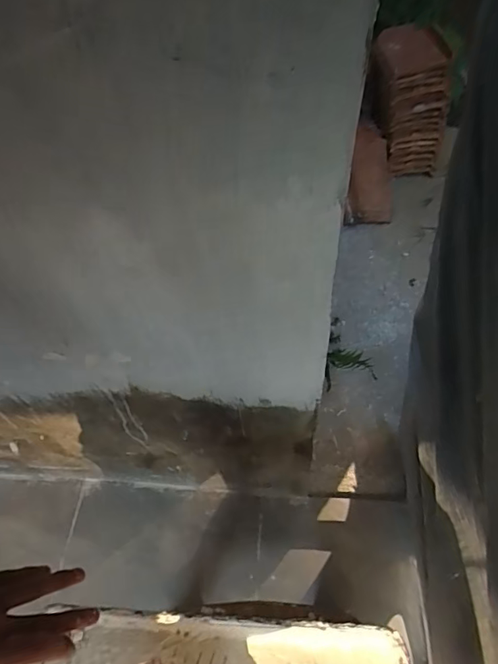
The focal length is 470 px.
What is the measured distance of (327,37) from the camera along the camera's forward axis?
0.973 ft

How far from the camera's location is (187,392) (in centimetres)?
68.2

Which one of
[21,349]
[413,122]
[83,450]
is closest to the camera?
[21,349]

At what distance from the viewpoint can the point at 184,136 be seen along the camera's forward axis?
353mm

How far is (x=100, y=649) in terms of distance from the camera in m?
0.460

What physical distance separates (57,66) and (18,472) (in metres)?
0.961

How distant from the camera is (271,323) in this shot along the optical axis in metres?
0.524

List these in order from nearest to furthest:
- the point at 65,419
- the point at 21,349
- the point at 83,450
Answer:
1. the point at 21,349
2. the point at 65,419
3. the point at 83,450

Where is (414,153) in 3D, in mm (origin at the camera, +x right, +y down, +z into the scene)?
(539, -582, 1523)

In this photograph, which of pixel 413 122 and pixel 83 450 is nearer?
pixel 83 450

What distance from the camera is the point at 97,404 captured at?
745 millimetres

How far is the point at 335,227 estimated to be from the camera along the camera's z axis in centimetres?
41.6

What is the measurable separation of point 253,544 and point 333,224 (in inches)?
29.56

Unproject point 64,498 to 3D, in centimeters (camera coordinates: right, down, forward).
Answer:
(-41.0, 37.0, 103.4)

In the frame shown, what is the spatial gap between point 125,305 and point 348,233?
3.678 ft

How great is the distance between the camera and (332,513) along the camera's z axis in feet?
3.179

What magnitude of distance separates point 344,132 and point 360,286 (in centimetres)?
107.3

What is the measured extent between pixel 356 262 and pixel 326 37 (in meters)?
1.164

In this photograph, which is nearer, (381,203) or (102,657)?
(102,657)

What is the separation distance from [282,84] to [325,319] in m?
0.254

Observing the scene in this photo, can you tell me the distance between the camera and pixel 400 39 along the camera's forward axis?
1.436 meters

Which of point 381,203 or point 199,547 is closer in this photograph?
point 199,547

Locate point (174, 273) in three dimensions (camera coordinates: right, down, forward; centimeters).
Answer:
(-7.6, -5.9, 47.5)
